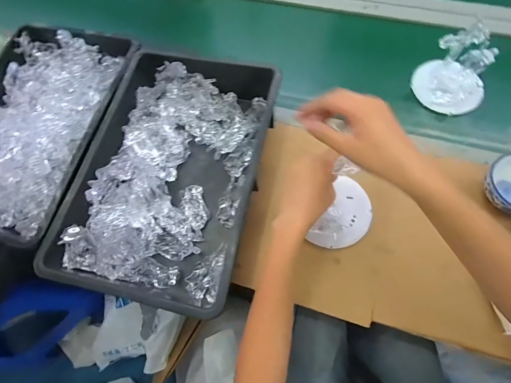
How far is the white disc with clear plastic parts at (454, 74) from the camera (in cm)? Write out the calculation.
Endpoints: (488, 30), (427, 108)
Real span ≈ 18.6 cm
Span in the image = √((488 − 427)² + (108 − 30)²) = 99 px
Focal length ≈ 280 px
Distance = focal length × real span / span in the image = 280 × 18.6 / 99 = 52.6 cm
